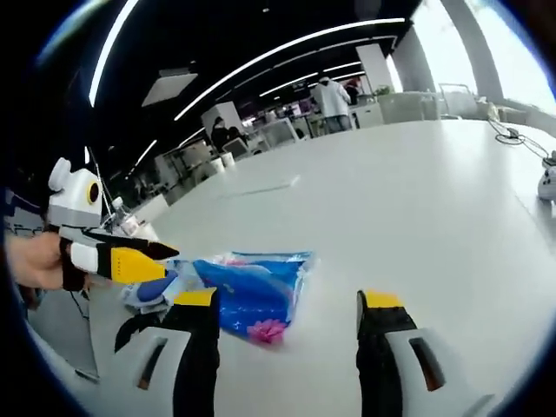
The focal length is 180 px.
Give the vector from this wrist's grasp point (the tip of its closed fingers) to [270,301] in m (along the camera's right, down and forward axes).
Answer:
(-0.026, 0.027, 0.026)

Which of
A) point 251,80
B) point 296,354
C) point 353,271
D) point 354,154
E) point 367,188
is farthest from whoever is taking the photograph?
point 251,80

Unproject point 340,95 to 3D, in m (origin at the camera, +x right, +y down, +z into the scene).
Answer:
(0.768, -1.665, 2.172)

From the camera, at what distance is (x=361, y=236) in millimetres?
201

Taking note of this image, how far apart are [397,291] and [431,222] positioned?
103 millimetres

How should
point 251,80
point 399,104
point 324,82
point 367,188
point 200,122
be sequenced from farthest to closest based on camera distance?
point 200,122 > point 251,80 > point 324,82 > point 399,104 > point 367,188

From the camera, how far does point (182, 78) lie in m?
2.26

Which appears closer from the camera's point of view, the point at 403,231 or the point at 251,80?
the point at 403,231

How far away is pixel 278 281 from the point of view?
15.0 cm

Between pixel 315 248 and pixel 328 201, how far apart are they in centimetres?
11.2

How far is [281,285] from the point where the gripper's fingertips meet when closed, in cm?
2.8

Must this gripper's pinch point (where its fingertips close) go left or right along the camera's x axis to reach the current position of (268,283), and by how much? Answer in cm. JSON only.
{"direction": "left", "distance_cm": 2.7}

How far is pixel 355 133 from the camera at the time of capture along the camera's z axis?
2.369ft

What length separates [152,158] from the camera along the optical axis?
4.20 metres

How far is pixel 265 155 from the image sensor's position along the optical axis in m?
1.00

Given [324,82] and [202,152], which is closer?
[324,82]

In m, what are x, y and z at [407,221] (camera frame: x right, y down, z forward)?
(0.147, 0.011, 0.189)

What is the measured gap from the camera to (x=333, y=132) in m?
2.53

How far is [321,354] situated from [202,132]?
6178 millimetres

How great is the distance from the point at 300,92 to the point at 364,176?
10.880 ft

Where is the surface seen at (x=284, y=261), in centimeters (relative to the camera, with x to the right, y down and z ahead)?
(-0.2, 5.6, 19.9)

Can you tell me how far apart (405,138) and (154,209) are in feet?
7.65

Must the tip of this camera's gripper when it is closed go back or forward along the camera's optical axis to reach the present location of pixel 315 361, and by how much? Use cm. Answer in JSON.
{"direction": "back", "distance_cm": 2.7}

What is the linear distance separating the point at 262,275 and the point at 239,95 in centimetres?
620.7

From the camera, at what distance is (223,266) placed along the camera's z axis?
0.18m

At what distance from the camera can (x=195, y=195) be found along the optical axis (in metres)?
0.79

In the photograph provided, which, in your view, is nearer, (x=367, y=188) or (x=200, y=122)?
(x=367, y=188)
